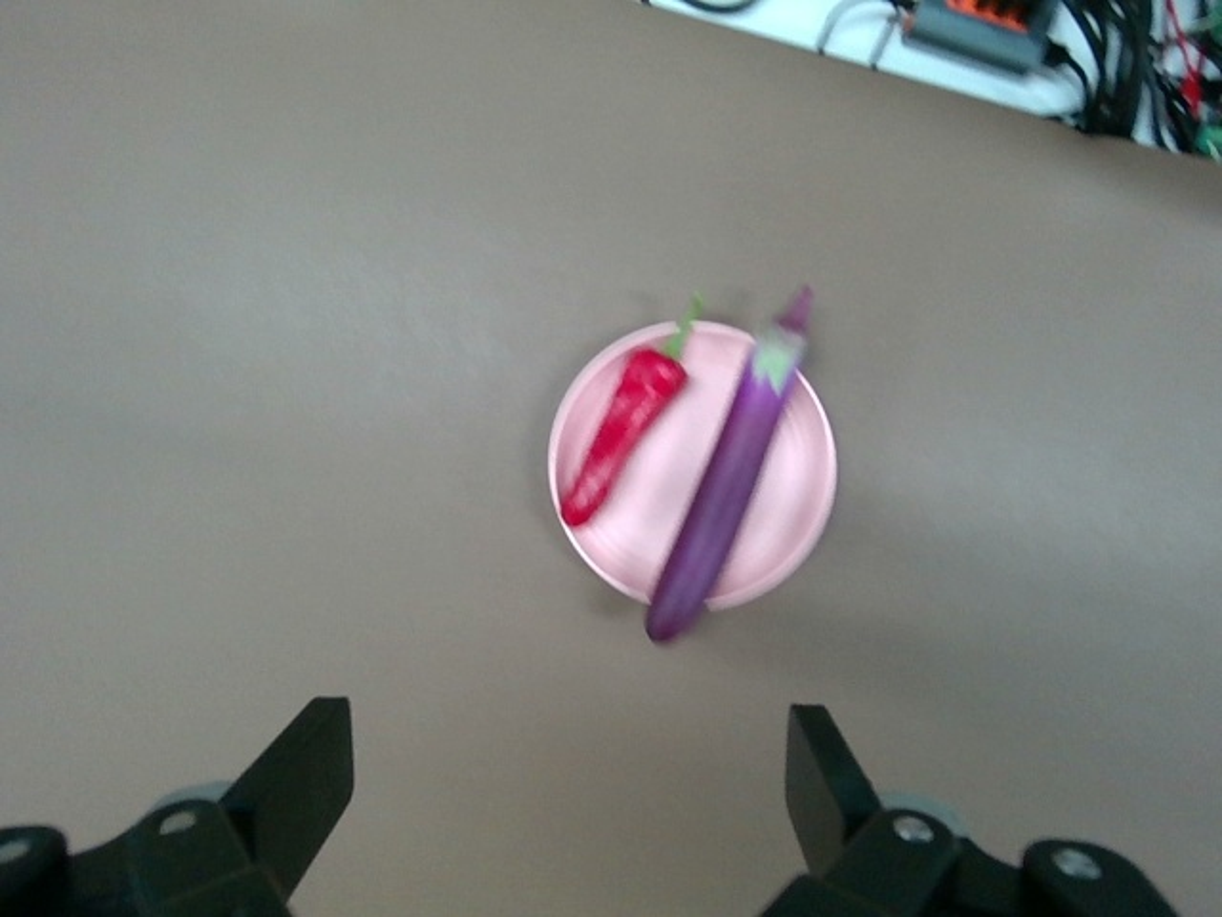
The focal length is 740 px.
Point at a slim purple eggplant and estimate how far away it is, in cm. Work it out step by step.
Position in the image: (697, 558)
Endpoints: (664, 640), (805, 287)
Apparent size = √((805 - 664)² + (640 - 287)²) = 380 px
Real size ≈ 27.0 cm
Distance from the camera = focal length · real size / apparent size = 740 · 27.0 / 380 = 52.6 cm
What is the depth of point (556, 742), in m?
0.559
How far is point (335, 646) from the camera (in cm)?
55.6
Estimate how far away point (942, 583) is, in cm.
54.9
